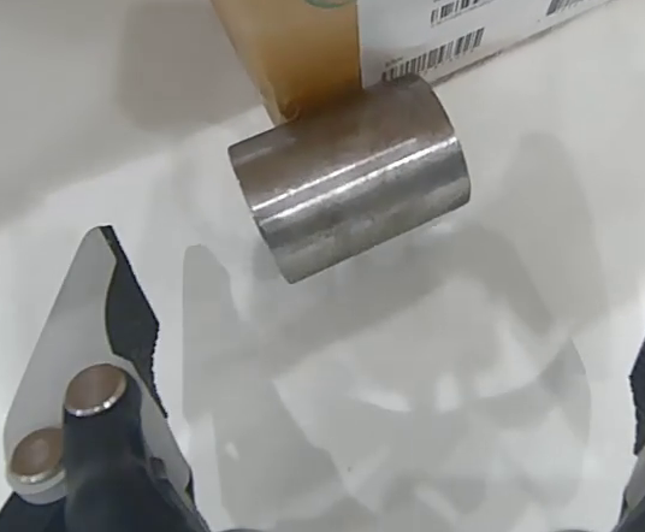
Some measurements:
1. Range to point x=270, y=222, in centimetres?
14.2cm
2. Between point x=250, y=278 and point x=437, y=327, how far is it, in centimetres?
5.4cm
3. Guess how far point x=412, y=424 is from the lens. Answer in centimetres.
16.2cm
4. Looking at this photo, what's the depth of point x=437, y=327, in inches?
6.5in
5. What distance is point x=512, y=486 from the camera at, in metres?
0.156m
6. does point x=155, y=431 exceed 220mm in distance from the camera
No
